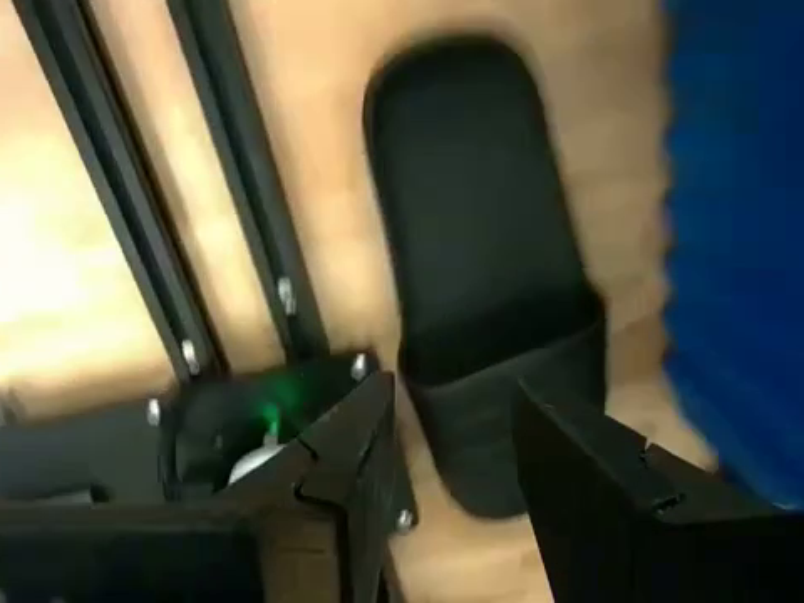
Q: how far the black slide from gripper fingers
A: 15.5 cm
